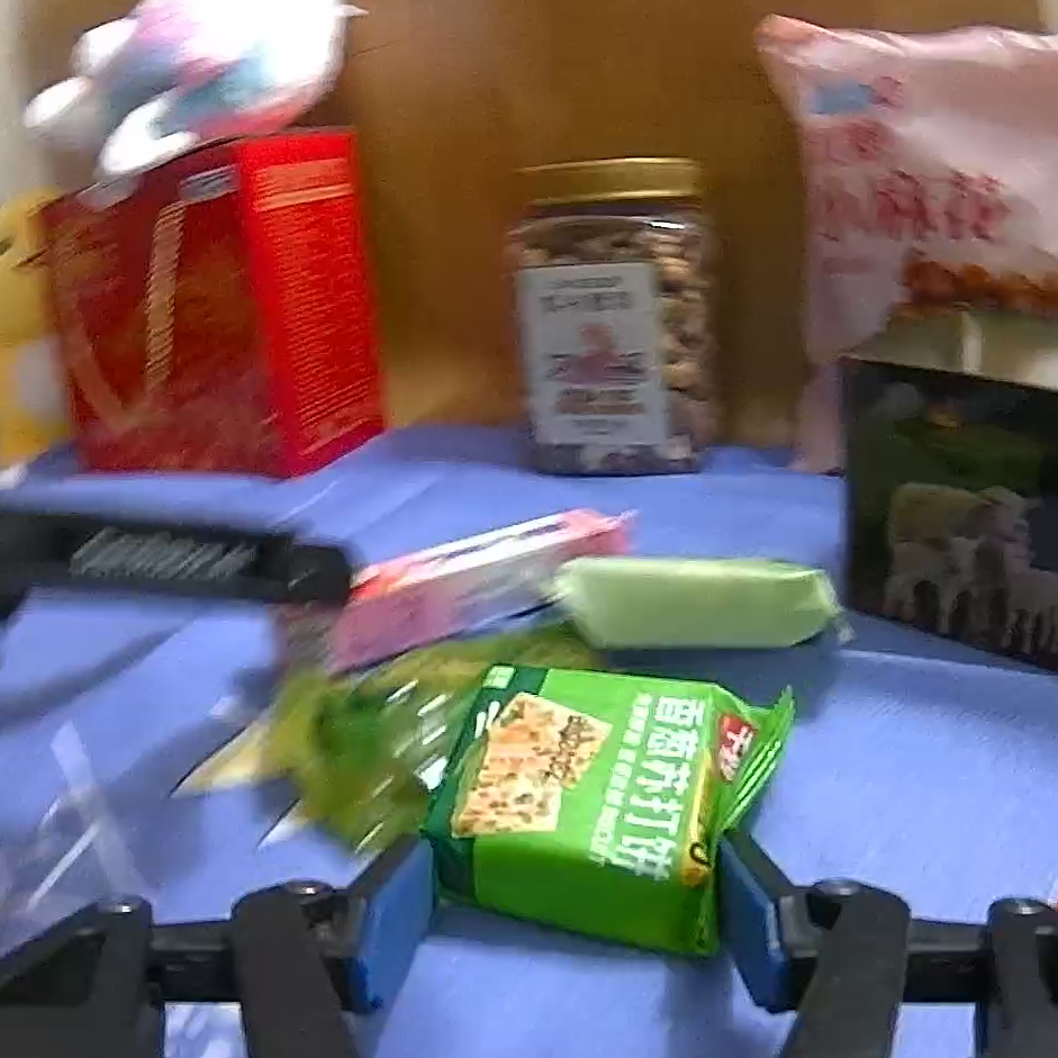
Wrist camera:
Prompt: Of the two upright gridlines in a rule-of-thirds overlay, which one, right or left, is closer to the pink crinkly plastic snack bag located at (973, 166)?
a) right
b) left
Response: a)

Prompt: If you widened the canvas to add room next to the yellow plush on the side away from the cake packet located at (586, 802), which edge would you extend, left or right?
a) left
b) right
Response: a)

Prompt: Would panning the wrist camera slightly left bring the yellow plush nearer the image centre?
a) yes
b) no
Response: a)

